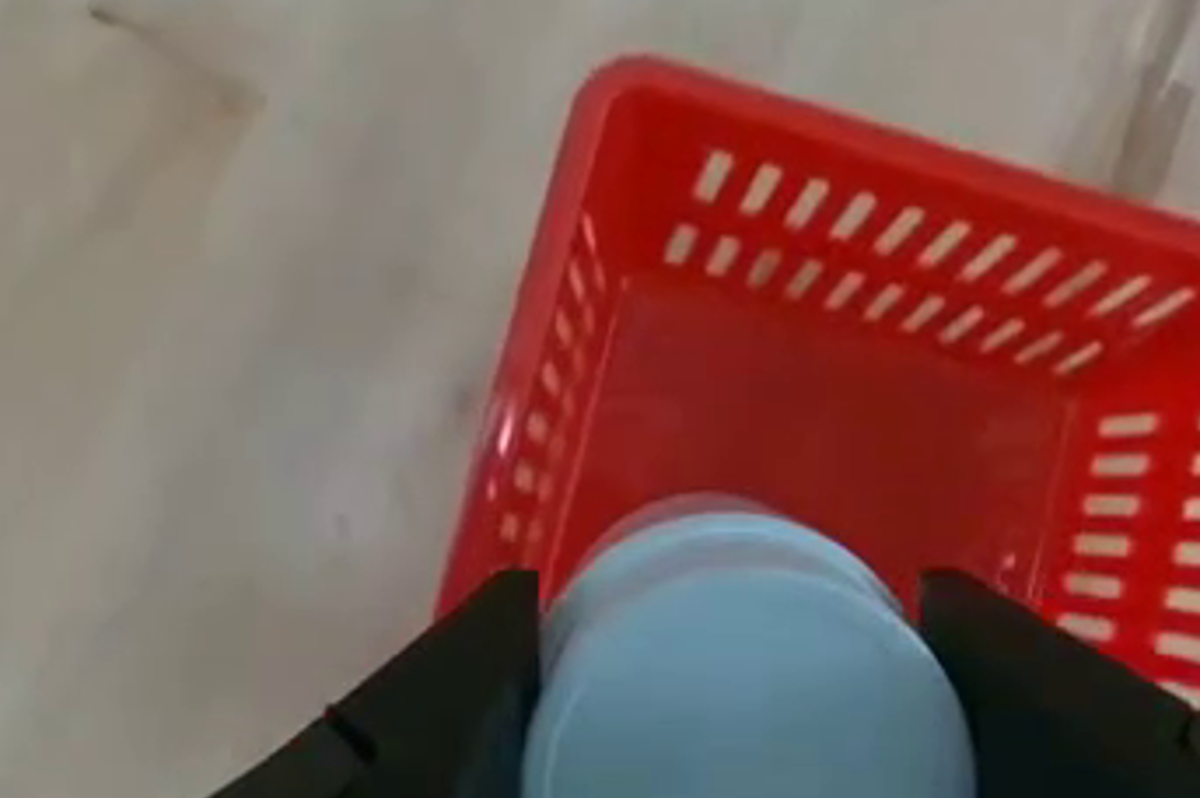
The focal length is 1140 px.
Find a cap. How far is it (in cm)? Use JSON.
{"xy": [750, 757], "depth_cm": 8.6}
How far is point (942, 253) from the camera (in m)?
0.175
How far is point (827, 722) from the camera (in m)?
0.086
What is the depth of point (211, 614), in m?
0.194
